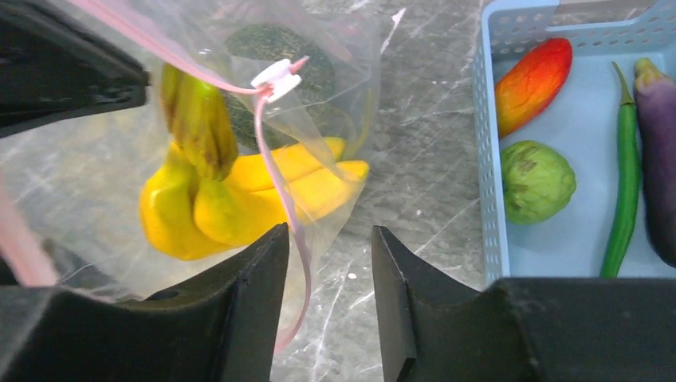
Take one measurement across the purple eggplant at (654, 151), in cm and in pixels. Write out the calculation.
Actual span ≈ 17.8 cm
Edge pixels: (654, 66), (654, 251)
Apparent span = 251 - 66 = 185 px
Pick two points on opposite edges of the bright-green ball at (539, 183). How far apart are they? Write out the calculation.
Actual span ≈ 6.7 cm
Edge pixels: (536, 142), (542, 221)
Apparent span = sqrt((542 - 536)^2 + (221 - 142)^2) = 79 px
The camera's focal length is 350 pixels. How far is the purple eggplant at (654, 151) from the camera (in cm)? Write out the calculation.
Depth = focal length * actual span / apparent span = 350 * 17.8 / 185 = 33.7 cm
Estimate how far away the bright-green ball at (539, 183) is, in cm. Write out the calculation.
Depth = focal length * actual span / apparent span = 350 * 6.7 / 79 = 29.7 cm
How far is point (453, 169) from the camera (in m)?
0.362
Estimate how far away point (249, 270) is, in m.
0.092
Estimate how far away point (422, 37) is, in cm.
39.1
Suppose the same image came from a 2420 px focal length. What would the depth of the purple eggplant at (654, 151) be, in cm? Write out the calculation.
Depth = focal length * actual span / apparent span = 2420 * 17.8 / 185 = 232.8 cm
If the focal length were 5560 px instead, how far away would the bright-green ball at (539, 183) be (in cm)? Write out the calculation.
Depth = focal length * actual span / apparent span = 5560 * 6.7 / 79 = 471.5 cm
